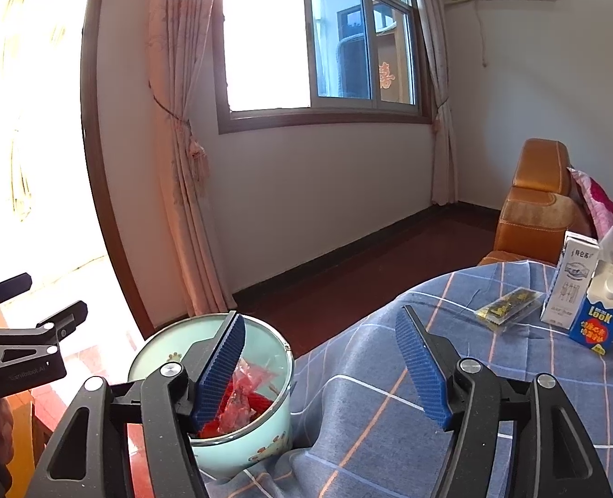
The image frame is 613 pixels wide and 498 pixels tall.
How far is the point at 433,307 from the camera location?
1.141 ft

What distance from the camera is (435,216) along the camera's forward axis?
2371mm

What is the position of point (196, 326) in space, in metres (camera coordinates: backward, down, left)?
(-0.389, 0.116, 0.164)

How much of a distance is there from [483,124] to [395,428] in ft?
8.377

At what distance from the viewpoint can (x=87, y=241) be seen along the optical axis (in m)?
2.026

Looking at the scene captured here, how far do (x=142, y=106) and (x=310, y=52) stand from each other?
93.0cm

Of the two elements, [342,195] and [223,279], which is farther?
[342,195]

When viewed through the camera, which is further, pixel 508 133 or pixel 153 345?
pixel 508 133

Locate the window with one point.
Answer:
(271, 41)

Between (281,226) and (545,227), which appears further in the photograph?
(281,226)

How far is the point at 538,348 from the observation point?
0.811 ft

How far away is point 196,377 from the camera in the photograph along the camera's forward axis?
0.074 m

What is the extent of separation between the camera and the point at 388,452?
0.181m

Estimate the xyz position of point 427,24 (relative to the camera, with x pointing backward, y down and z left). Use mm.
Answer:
(-1597, -1820, -971)

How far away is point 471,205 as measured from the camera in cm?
227.6

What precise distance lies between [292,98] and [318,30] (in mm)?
510

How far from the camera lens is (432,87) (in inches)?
75.14

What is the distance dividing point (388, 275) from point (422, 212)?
0.974 metres
